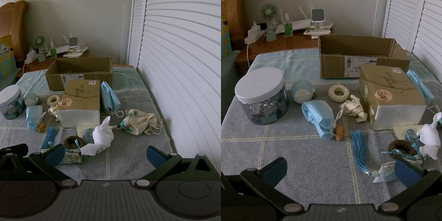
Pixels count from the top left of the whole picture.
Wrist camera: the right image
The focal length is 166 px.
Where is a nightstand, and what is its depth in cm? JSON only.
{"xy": [281, 42], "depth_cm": 72.1}
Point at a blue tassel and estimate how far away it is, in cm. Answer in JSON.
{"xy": [361, 148], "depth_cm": 26.5}
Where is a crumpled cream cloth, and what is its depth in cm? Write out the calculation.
Location: (354, 108)
Opposite edges: (347, 100), (358, 122)
Apparent size = sqrt((358 - 347)^2 + (122 - 100)^2) = 25 px
Physical size: about 4.6 cm
Distance from the camera = focal length * physical size / apparent size = 166 * 4.6 / 25 = 30.5 cm
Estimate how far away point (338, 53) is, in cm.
47.4
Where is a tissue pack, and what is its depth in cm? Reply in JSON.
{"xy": [390, 94], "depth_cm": 27.1}
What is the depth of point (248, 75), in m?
0.29
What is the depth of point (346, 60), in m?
0.36
